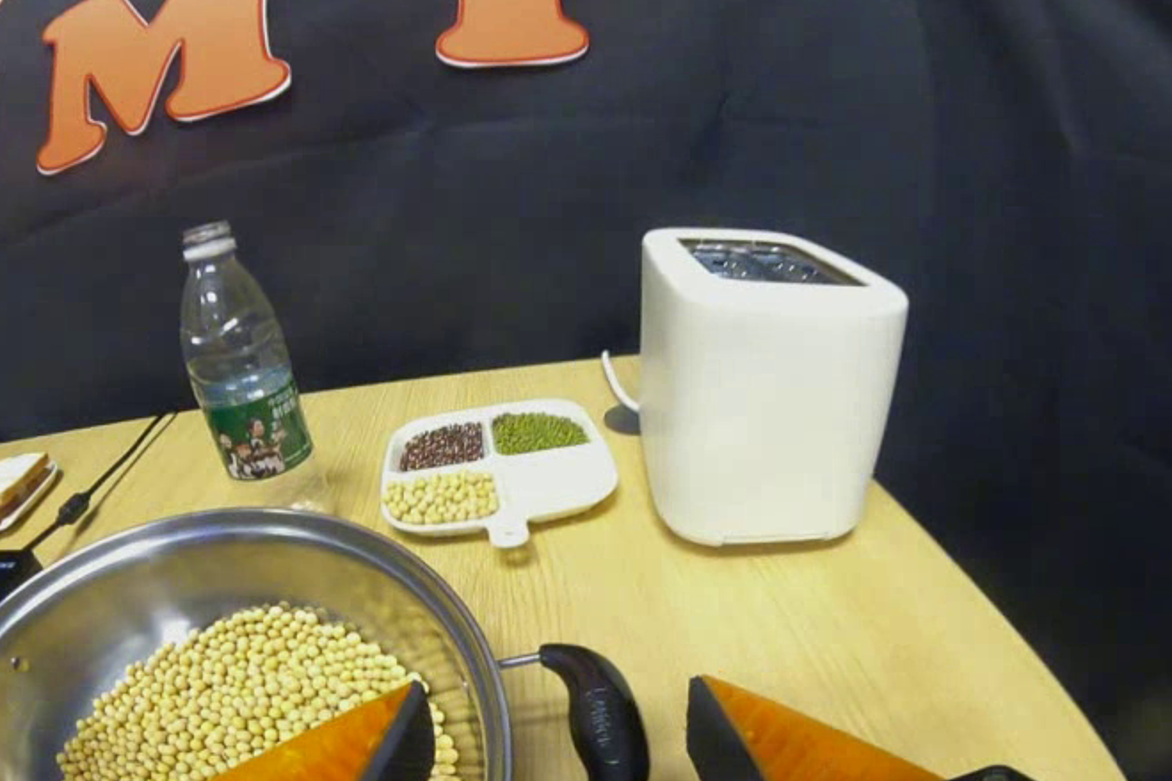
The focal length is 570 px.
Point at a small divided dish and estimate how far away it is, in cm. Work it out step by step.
Location: (495, 463)
Opposite edges: (381, 495), (613, 457)
Span in pixels = sqrt((613 - 381)**2 + (495 - 457)**2) = 235 px
Actual span ~ 15.4 cm
Depth = focal length * actual span / span in pixels = 570 * 15.4 / 235 = 37.4 cm
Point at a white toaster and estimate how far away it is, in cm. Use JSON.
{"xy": [772, 386], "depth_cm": 24.2}
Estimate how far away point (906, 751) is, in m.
0.17
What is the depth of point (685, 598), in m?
0.27
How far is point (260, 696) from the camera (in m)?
0.20
